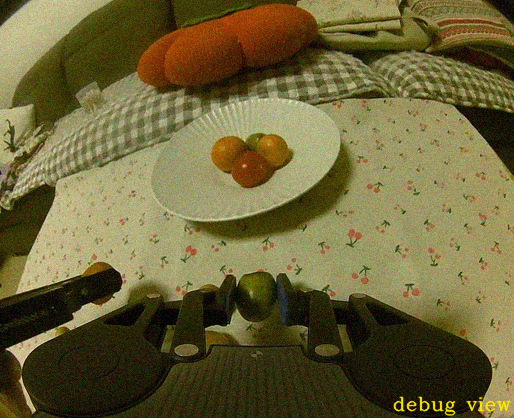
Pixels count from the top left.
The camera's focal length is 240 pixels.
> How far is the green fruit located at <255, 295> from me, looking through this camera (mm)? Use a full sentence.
The depth of the green fruit located at <255, 295> is 122 mm.
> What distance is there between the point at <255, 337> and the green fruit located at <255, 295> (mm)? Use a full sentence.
Going straight from the point at <255, 337> to the green fruit located at <255, 295> covers 65 mm.
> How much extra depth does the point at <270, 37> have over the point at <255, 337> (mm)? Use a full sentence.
The distance from the camera to the point at <270, 37> exceeds that to the point at <255, 337> by 116 mm.
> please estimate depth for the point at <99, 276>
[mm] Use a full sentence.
Relative to the camera, the point at <99, 276> sits at a depth of 134 mm.
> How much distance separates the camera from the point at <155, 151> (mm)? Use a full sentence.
The distance from the camera to the point at <155, 151> is 357 mm.
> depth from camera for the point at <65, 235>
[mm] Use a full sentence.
Relative to the camera, the point at <65, 235> sits at a depth of 300 mm.
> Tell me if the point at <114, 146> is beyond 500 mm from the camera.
No
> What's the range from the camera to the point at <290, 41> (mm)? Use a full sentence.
Seen from the camera, the point at <290, 41> lies at a depth of 294 mm.
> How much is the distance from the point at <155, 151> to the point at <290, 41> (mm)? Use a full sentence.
Measured in 3D, the distance from the point at <155, 151> to the point at <290, 41> is 282 mm.
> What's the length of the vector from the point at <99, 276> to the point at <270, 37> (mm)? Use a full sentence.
From the point at <99, 276> to the point at <270, 37> it is 370 mm.
